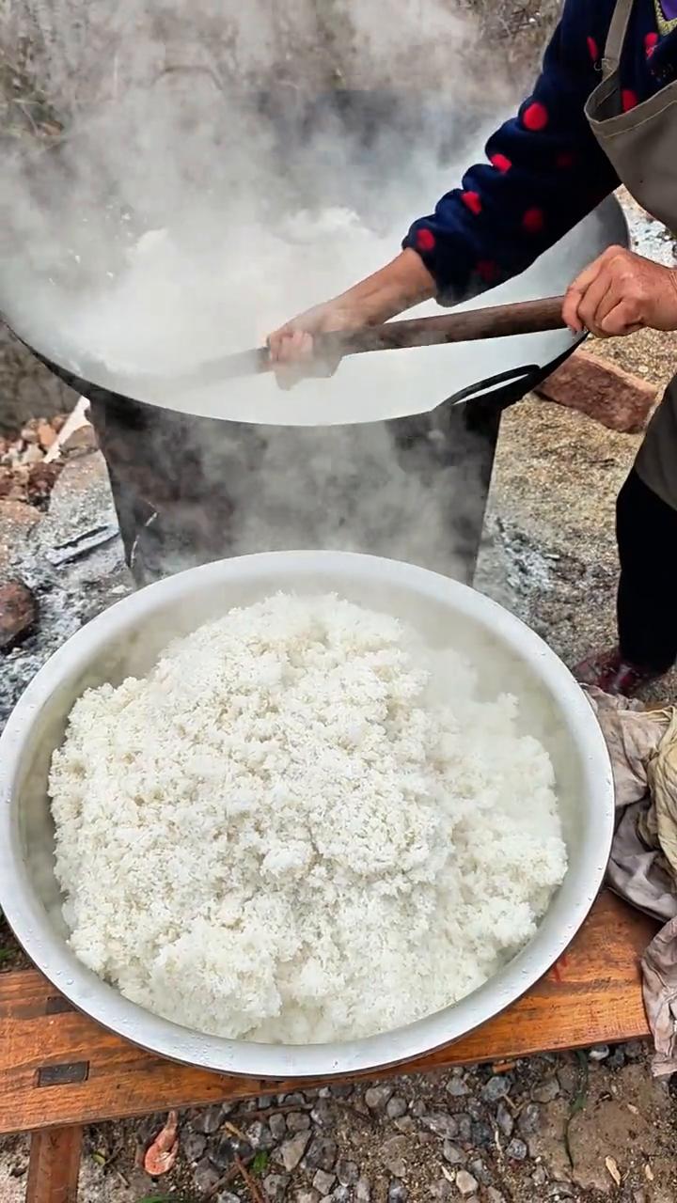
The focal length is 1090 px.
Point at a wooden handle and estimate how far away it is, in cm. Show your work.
Position in the image: (394, 337)
Opposite edges: (163, 381), (560, 308)
Size in the image = √((560 − 163)² + (381 − 308)²) = 404 px
Physical size ≈ 48.3 cm
Distance from the camera = focal length × physical size / size in the image = 1090 × 48.3 / 404 = 130.3 cm
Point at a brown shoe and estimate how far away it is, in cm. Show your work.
Position in the image: (615, 674)
Opposite edges: (574, 668), (659, 679)
Size in the image = √((659 − 574)² + (679 − 668)²) = 86 px
Physical size ≈ 14.0 cm
Distance from the camera = focal length × physical size / size in the image = 1090 × 14.0 / 86 = 177.4 cm
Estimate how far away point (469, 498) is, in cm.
159.1
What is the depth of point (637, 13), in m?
1.202
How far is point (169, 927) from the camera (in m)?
1.070
